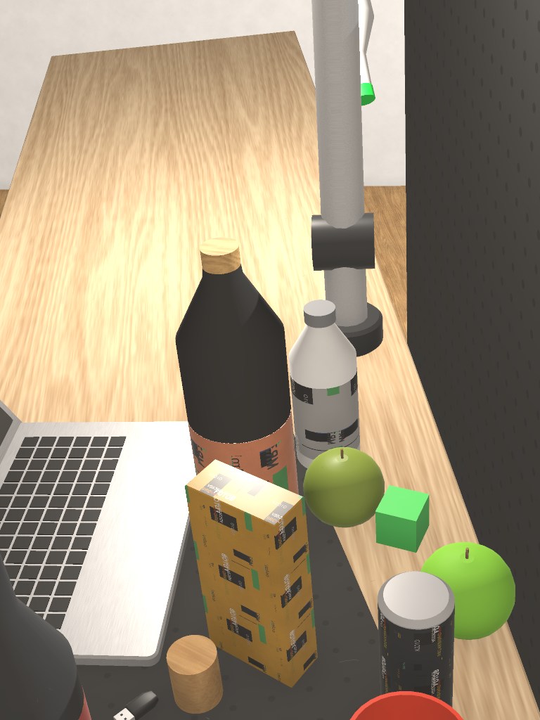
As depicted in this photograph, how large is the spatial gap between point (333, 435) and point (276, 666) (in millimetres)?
262

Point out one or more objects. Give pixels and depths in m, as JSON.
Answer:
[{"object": "bottle", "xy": [235, 373], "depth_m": 0.798}, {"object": "can", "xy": [416, 635], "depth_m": 0.696}]

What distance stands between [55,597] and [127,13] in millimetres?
3032

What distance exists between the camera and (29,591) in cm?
91.4

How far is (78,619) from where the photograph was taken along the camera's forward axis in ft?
2.895

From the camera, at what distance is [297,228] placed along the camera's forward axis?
1.503 m

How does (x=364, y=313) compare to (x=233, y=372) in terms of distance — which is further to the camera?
(x=364, y=313)

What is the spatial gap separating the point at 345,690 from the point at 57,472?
1.284 feet

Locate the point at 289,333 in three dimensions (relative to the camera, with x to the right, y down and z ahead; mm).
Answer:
(24, -32, 1265)

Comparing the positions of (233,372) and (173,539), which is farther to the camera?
(173,539)

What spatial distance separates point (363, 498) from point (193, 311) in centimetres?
25.1

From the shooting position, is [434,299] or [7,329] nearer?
[7,329]

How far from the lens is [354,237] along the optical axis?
1136mm

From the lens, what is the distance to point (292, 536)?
75.0 centimetres

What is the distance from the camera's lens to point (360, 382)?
116.7cm

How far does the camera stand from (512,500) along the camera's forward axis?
1.846 metres

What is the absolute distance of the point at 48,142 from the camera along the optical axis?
187.4cm

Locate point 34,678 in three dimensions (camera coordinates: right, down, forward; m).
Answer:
(-0.135, 0.183, 0.592)
